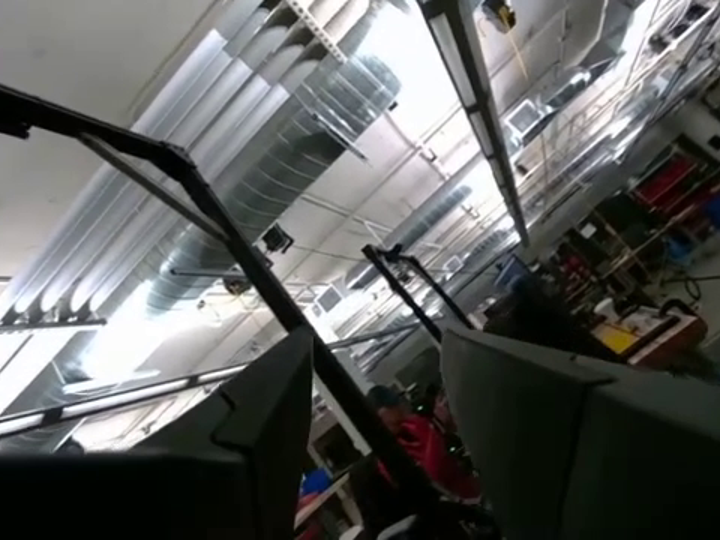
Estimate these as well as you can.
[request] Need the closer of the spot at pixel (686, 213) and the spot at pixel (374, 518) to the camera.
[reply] spot at pixel (374, 518)
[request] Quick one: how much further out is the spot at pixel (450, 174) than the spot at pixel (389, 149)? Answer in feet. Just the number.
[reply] 3.4
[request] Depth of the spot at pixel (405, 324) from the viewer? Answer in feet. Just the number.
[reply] 17.1
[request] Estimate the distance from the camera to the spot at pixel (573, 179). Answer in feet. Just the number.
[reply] 17.8
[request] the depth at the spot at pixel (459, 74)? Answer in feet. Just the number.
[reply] 8.7
